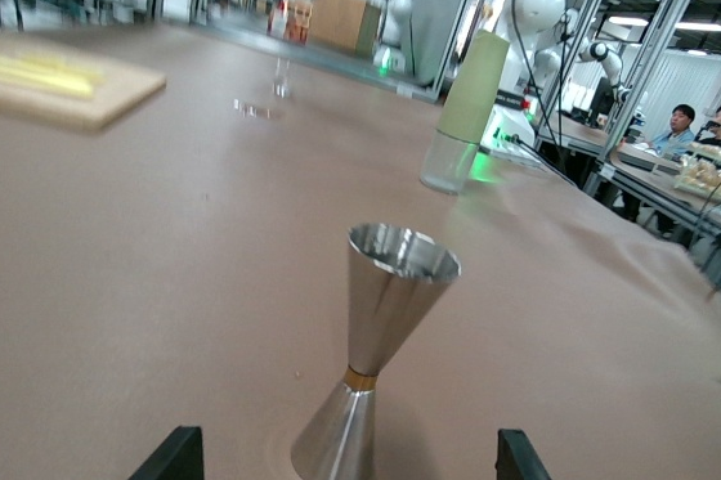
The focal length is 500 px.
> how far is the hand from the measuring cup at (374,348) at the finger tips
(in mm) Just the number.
58
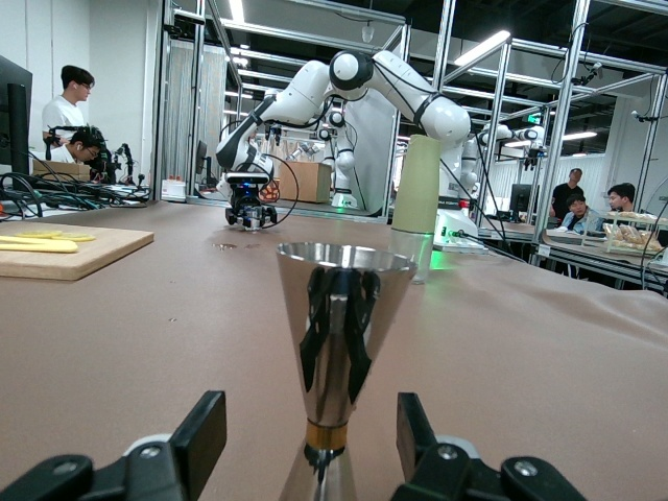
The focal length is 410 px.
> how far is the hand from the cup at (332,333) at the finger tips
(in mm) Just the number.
61
